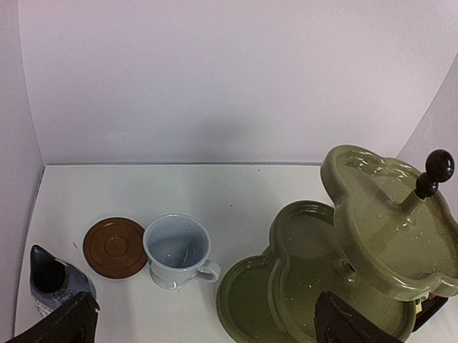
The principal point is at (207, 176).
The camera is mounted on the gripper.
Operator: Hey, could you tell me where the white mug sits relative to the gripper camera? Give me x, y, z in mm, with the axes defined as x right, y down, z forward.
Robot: (-44, 109, 374)
